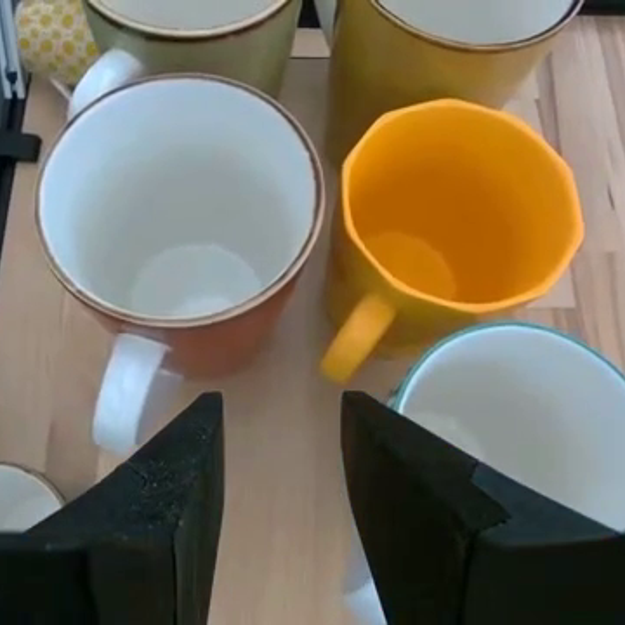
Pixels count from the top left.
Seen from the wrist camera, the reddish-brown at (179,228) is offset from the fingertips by 4 cm to the left.
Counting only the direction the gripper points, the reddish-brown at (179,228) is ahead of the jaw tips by 17 cm.
